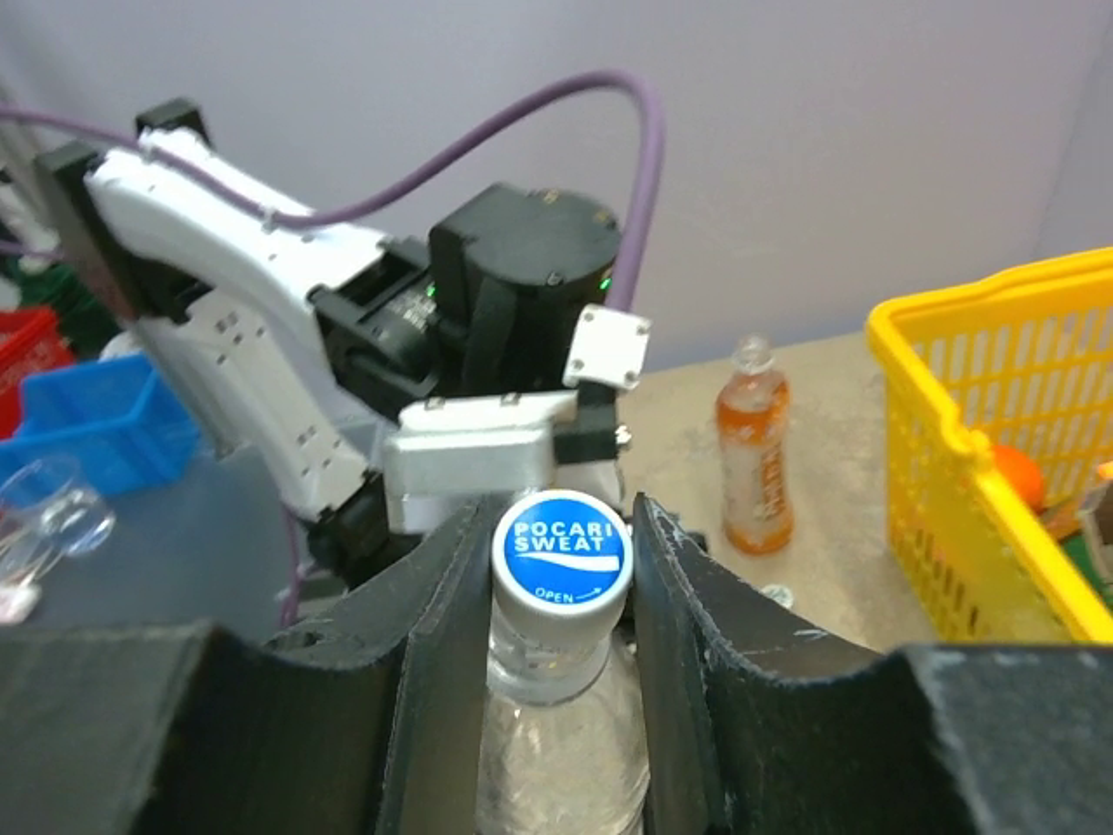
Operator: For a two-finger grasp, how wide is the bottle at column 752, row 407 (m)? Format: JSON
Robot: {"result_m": 0.049}
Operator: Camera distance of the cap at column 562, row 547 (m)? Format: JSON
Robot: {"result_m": 0.130}
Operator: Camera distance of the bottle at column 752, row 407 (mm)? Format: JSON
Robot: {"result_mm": 520}
